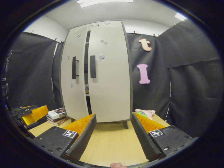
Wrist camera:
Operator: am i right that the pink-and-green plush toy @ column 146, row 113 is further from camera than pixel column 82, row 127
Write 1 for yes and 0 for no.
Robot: 1
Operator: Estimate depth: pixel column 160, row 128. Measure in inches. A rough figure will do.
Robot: 3 in
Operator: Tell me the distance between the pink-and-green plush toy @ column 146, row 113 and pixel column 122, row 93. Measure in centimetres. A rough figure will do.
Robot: 42 cm
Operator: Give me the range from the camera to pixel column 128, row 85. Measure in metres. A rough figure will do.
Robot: 0.46 m
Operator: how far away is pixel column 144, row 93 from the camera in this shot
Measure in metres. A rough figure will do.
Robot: 0.96 m
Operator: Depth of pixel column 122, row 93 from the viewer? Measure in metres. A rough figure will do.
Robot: 0.45 m
